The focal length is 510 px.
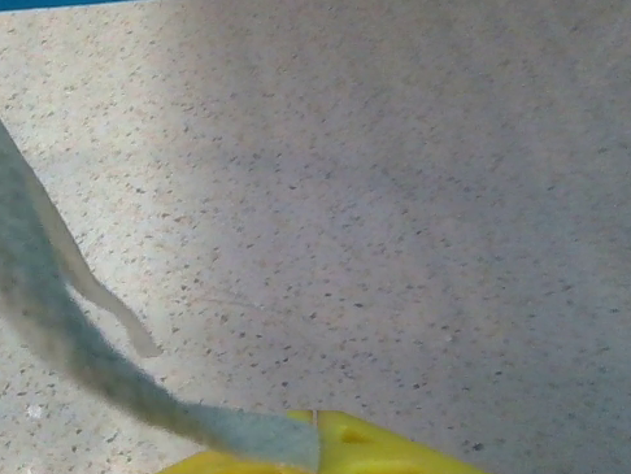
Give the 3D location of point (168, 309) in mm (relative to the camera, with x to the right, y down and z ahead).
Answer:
(-83, 41, 284)

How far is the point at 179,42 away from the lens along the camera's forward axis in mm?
405

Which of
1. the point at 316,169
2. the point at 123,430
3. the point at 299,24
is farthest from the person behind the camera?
the point at 299,24

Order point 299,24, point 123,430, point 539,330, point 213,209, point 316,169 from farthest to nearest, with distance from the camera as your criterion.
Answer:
point 299,24, point 316,169, point 213,209, point 539,330, point 123,430

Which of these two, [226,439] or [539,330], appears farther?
[539,330]

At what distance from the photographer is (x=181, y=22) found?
41.8 centimetres

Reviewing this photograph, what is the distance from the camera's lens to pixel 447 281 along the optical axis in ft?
0.989

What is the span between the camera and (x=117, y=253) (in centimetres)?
30.1

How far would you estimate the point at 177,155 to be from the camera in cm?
34.3

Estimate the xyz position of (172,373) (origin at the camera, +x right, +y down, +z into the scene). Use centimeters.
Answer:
(-7.6, 7.2, 26.5)

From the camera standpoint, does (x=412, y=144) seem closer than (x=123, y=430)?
No

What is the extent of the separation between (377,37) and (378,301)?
0.778 ft

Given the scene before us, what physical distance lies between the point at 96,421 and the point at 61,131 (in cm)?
20.4

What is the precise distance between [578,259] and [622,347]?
2.27 inches

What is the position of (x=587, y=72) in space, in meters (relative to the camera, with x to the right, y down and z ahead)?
(0.216, -0.131, 0.406)

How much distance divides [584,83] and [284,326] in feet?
1.009

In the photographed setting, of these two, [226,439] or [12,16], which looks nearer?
[226,439]

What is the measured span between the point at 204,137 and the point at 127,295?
12.5 cm

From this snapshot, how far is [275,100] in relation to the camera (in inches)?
14.74

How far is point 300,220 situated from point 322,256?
0.029 m

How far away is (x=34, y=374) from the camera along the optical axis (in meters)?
0.261

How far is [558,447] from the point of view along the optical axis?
25.4 cm

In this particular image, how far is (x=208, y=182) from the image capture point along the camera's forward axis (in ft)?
1.090
